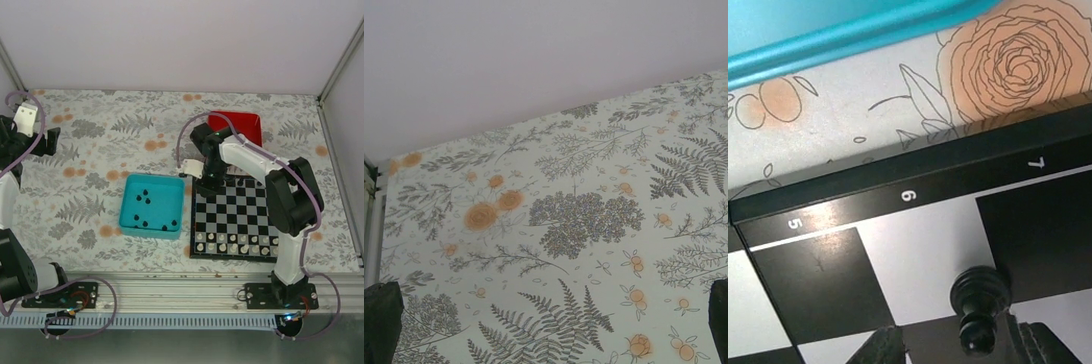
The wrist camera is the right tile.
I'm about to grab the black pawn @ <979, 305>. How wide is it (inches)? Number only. 0.5
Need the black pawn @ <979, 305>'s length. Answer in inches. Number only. 0.9
